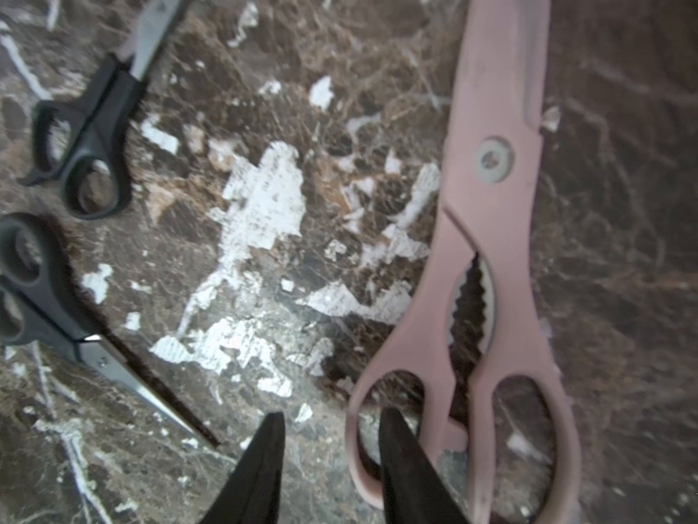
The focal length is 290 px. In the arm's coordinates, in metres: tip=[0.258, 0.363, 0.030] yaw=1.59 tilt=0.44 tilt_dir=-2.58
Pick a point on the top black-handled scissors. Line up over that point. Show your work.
Top black-handled scissors: pixel (95, 115)
Spot straight below the gripper: (339, 397)
Offset right in the image ≈ -0.098 m
Offset up in the image ≈ 0.101 m
Image right, in the arm's axes = (cos(yaw), sin(yaw)) = (cos(1.59), sin(1.59)) = (-0.019, 1.000)
Image up, in the arm's axes = (-sin(yaw), cos(yaw)) = (-1.000, -0.019)
Move = offset right × image right + offset up × image up = -0.098 × (-0.019, 1.000) + 0.101 × (-1.000, -0.019) = (-0.099, -0.100) m
New position = tip + move = (0.258, 0.363) + (-0.099, -0.100) = (0.159, 0.263) m
Distance to move = √((-0.099)² + (-0.100)²) = 0.141 m
Lined up to begin with (within 0.02 m)? 0.141 ≥ 0.02, so no
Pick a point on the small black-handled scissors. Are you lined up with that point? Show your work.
Small black-handled scissors: pixel (57, 321)
Spot straight below the gripper: (339, 397)
Offset right in the image ≈ -0.128 m
Offset up in the image ≈ 0.020 m
Image right, in the arm's axes = (cos(yaw), sin(yaw)) = (cos(1.59), sin(1.59)) = (-0.019, 1.000)
Image up, in the arm's axes = (-sin(yaw), cos(yaw)) = (-1.000, -0.019)
Move = offset right × image right + offset up × image up = -0.128 × (-0.019, 1.000) + 0.020 × (-1.000, -0.019) = (-0.018, -0.128) m
New position = tip + move = (0.258, 0.363) + (-0.018, -0.128) = (0.240, 0.235) m
Distance to move = √((-0.018)² + (-0.128)²) = 0.129 m
Lined up (within 0.02 m)? 0.129 ≥ 0.02, so no
